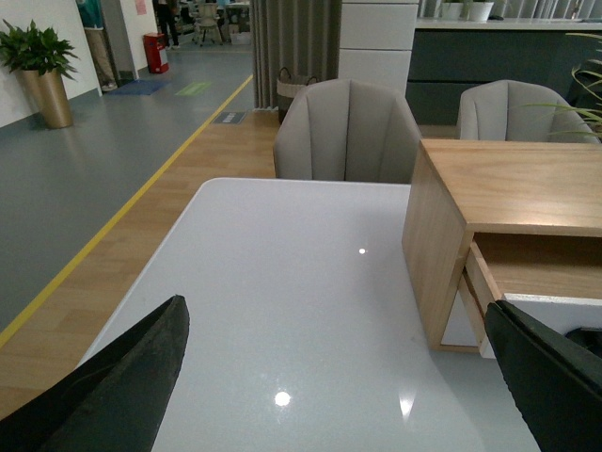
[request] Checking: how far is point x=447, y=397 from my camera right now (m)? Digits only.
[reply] 0.455
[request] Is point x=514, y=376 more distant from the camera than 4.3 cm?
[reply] yes
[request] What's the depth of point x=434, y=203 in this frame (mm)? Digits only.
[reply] 505
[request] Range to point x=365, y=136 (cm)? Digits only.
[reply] 117.5
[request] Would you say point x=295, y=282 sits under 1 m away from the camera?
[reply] yes
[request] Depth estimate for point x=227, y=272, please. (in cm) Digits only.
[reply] 65.5
